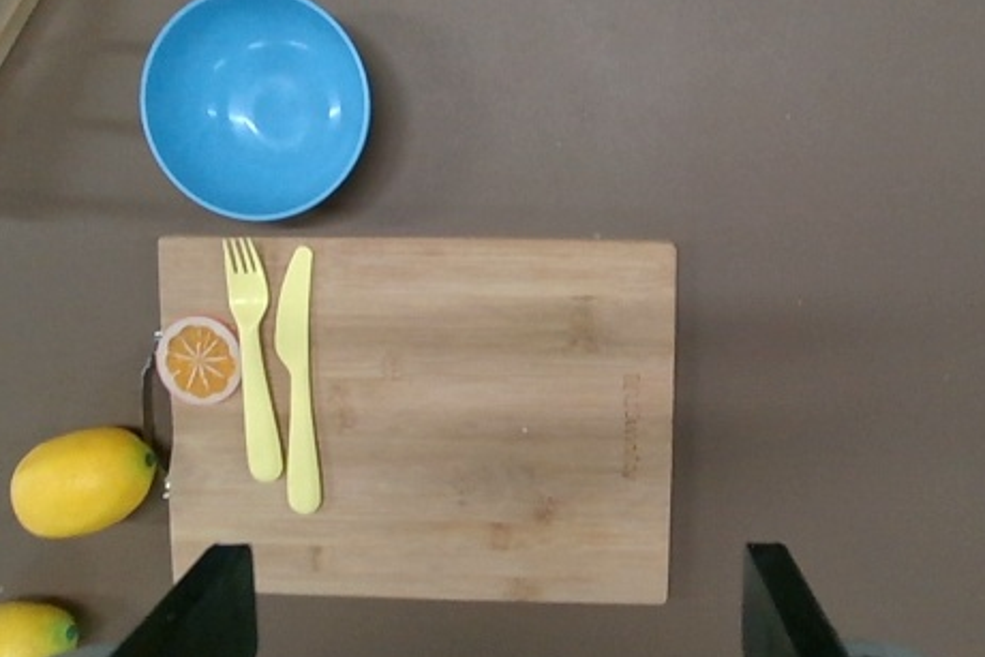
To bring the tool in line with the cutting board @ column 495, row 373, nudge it left.
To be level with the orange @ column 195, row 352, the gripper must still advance 36.4 cm.
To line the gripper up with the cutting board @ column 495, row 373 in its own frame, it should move 2.7 cm to the left and 4.9 cm down.
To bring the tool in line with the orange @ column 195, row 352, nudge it left.
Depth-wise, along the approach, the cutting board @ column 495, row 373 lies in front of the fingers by 36.2 cm.
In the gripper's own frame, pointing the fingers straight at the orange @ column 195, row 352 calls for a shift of 21.9 cm to the left and 3.6 cm down.
